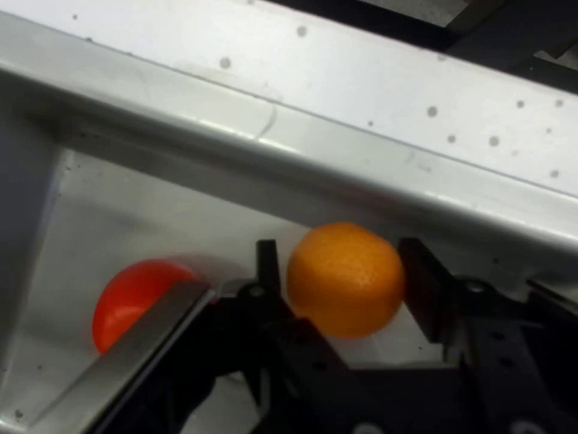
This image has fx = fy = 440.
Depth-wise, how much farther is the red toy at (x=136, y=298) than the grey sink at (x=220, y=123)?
I'd say 3.6 centimeters.

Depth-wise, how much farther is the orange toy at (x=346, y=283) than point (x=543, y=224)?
I'd say 2.8 centimeters.

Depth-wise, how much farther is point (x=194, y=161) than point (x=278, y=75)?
I'd say 6.3 centimeters.

